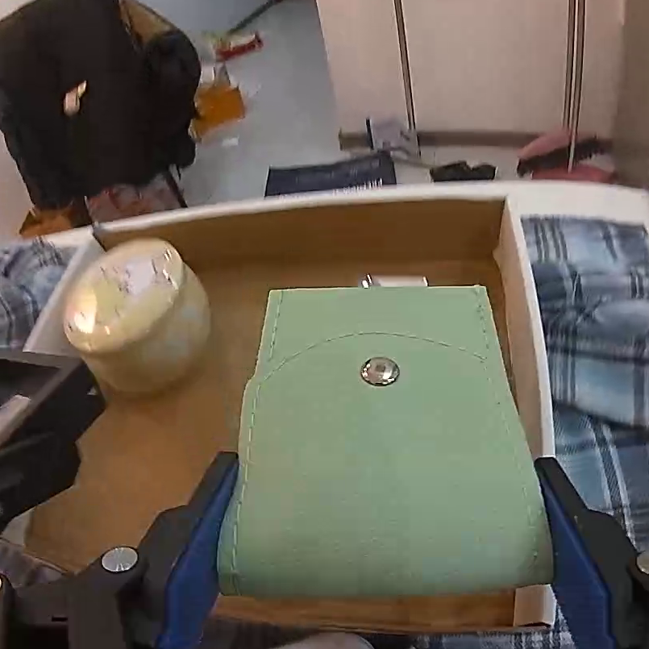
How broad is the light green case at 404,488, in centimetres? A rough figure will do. 7cm
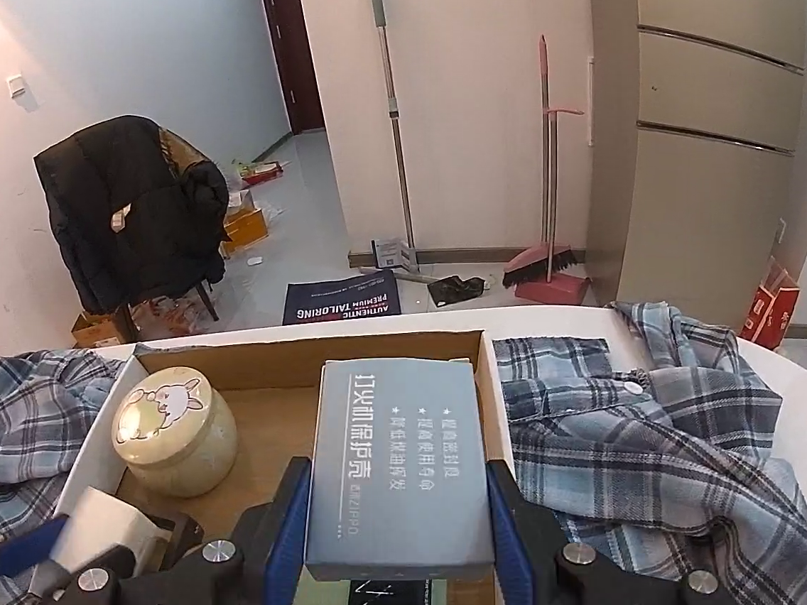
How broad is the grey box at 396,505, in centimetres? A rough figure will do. 4cm
